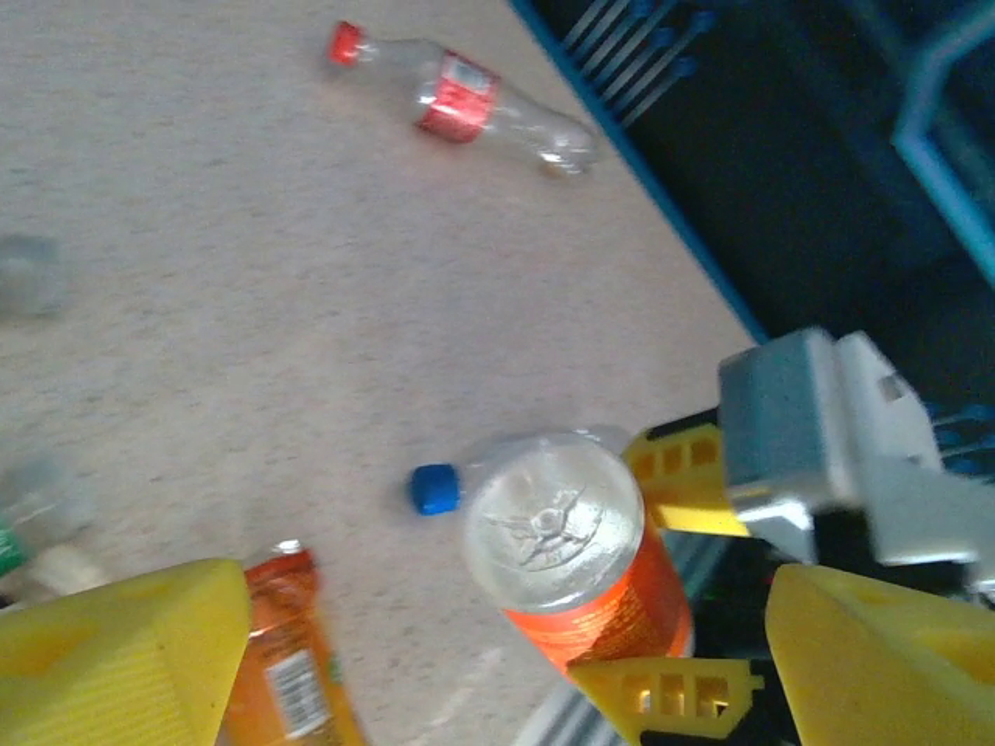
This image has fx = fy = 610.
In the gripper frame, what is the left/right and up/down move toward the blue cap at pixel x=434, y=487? left 0.043 m and down 0.153 m
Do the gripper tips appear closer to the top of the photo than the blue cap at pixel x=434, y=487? no
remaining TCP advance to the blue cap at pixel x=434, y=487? 0.224 m
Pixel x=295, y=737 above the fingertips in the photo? no
